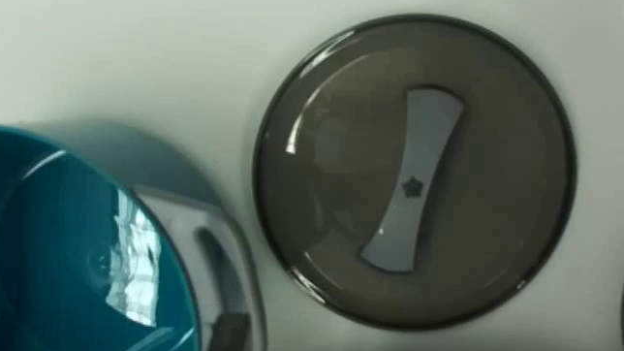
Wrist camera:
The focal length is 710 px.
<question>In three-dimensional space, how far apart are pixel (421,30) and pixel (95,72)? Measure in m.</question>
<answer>Close to 0.119 metres.</answer>
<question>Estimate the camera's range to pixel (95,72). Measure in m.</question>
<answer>0.265 metres, roughly.</answer>
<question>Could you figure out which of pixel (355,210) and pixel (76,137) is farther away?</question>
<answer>It's pixel (355,210).</answer>
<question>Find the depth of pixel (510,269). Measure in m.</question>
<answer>It's roughly 0.258 metres from the lens.</answer>
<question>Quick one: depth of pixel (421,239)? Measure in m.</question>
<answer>0.259 metres.</answer>
